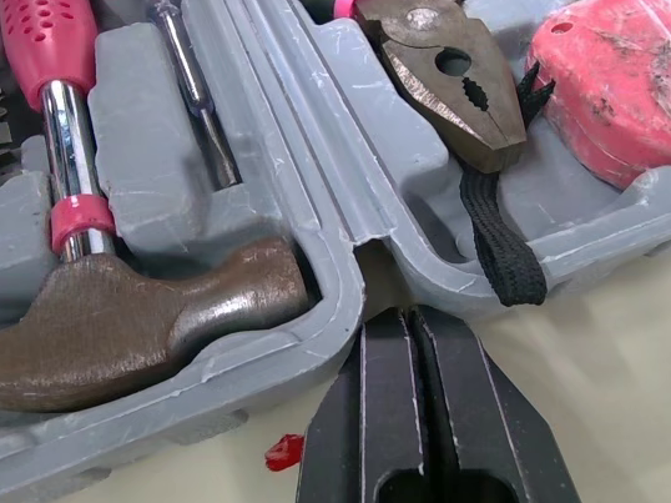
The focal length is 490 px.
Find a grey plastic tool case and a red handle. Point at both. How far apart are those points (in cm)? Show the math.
Grey plastic tool case: at (343, 167), depth ~ 9.8 cm
Red handle: at (48, 28), depth ~ 11.7 cm
Difference across the image ~ 8.3 cm
Depth difference = 11.7 - 9.8 = 1.9 cm
Distance = sqrt(difference across the image**2 + depth difference**2) = sqrt(8.3**2 + 1.9**2) = 8.5 cm
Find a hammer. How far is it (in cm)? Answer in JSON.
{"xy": [105, 331], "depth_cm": 8.1}
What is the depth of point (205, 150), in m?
0.111
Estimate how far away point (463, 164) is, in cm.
11.0
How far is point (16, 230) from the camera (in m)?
0.095
